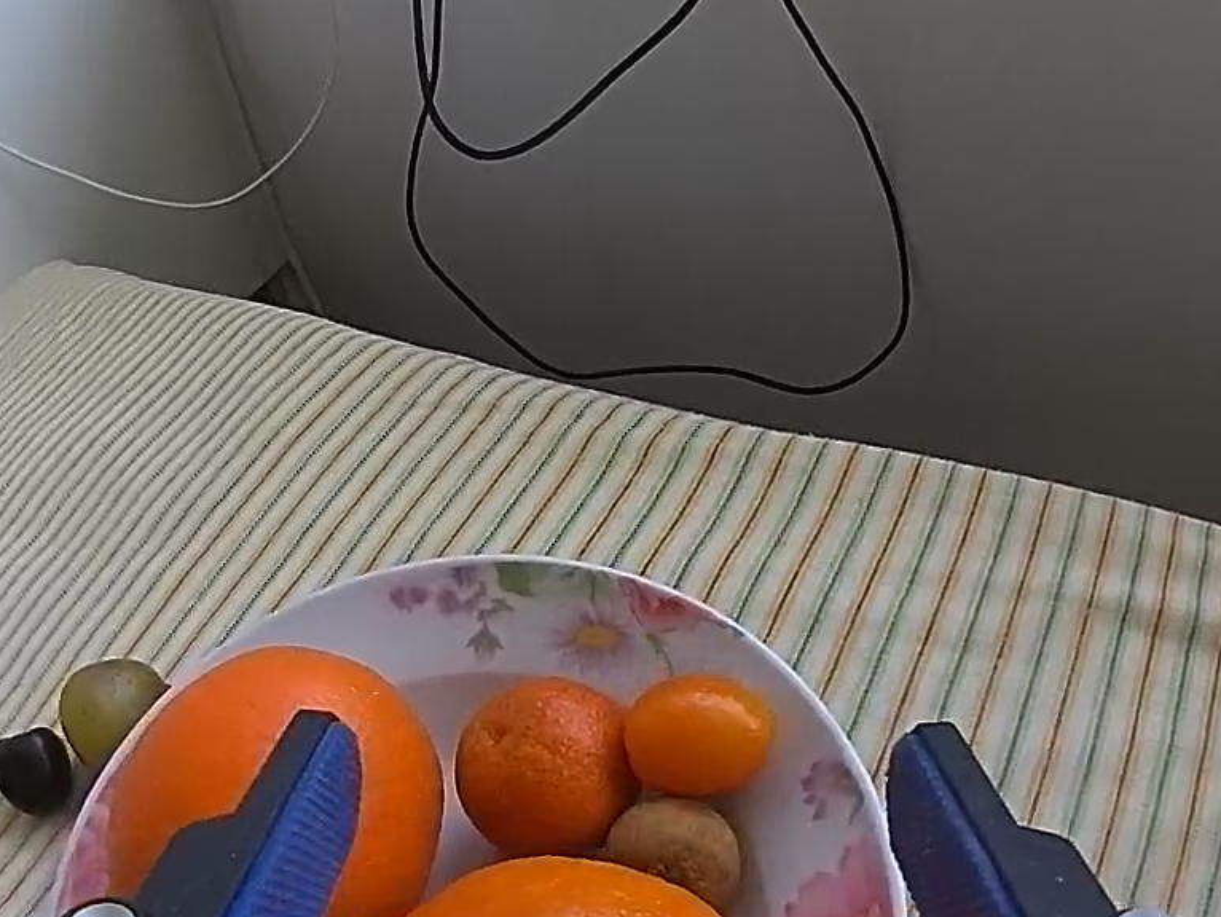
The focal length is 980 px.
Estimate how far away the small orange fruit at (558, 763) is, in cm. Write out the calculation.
Real size ≈ 3.4 cm
Edges: (454, 770), (625, 760)
Size in pixels = sqrt((625 - 454)^2 + (770 - 760)^2) = 171 px
Distance from the camera = focal length * real size / size in pixels = 980 * 3.4 / 171 = 19.5 cm
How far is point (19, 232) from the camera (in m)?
0.467
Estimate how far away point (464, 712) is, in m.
0.221
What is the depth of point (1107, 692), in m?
0.210
